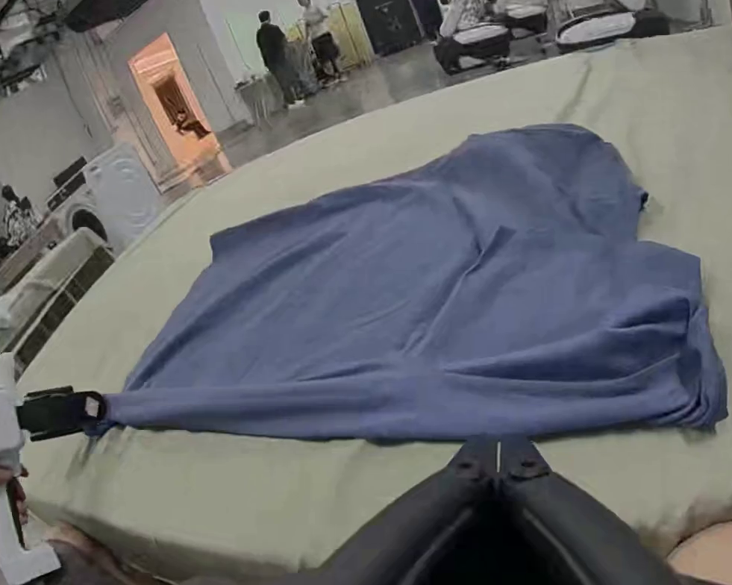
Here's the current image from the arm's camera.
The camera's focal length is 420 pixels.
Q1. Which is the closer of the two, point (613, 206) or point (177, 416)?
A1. point (613, 206)

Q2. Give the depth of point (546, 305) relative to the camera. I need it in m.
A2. around 0.276 meters

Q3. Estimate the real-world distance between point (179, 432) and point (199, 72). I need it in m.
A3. around 7.801 meters

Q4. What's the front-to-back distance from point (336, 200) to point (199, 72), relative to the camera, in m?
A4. around 5.922 meters

